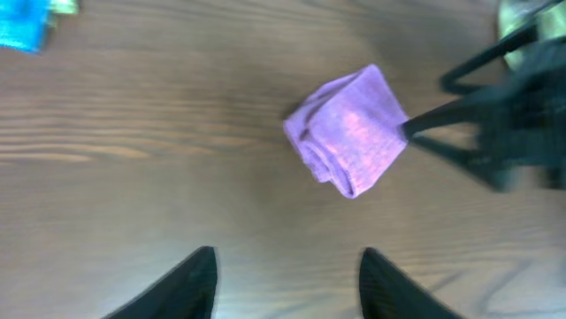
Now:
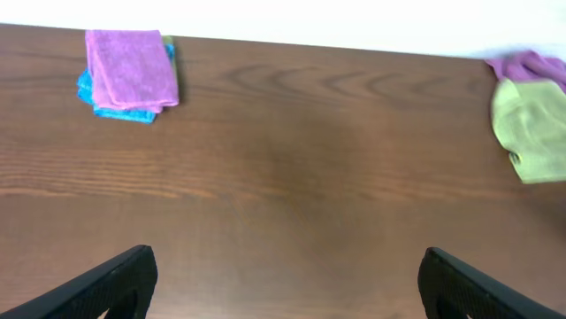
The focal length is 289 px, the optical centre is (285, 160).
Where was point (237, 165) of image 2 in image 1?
[174, 108]
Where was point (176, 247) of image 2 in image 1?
[91, 231]
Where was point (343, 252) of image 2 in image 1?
[328, 215]
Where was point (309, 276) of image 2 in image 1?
[284, 250]
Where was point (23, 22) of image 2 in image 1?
out of view
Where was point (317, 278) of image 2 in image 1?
[296, 252]
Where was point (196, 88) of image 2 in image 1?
[105, 1]
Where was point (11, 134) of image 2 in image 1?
out of view
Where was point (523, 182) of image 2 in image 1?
hidden
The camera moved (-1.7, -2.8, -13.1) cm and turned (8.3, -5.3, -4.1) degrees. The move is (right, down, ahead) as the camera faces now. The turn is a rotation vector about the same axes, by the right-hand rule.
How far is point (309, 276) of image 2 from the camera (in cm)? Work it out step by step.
In image 1: (284, 250)
Lens distortion: small
With the camera's turn undone = (284, 250) rotated by (-8.3, 5.3, 4.1) degrees = (303, 299)
Parallax in y = 299 - 276 = 23 px
Pixels from centre = 299 - 160 = 139 px
Depth = (focal length * move down - pixels from centre * move ahead) / parallax = (289 * (-2.8) - 139 * (-13.1)) / 23 = (-809.2 - (-1820.9)) / 23 = 1011.7 / 23 = 44.0 cm
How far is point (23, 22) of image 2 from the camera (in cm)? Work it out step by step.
In image 1: out of view, so can't triangulate
Depth: about 57.5 cm
